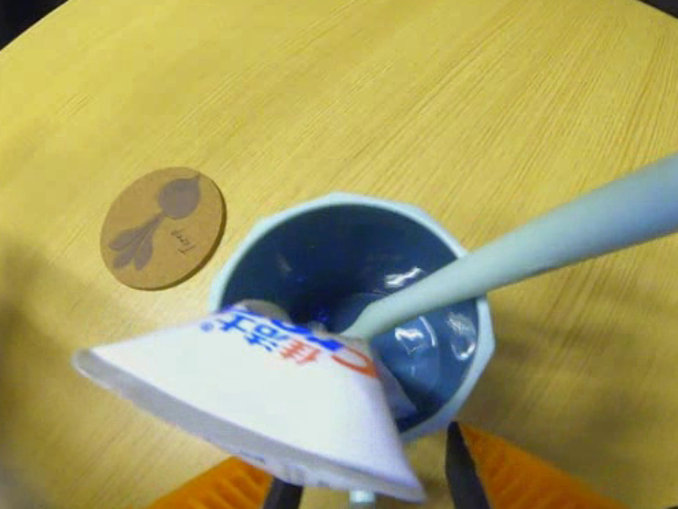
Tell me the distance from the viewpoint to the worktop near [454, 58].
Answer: Approx. 27.6 cm
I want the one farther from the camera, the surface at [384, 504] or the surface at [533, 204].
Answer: The surface at [533, 204]
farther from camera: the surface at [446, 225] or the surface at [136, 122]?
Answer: The surface at [136, 122]
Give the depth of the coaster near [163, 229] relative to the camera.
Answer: Approx. 24.4 cm
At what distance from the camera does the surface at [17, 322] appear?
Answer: Approx. 23.3 cm
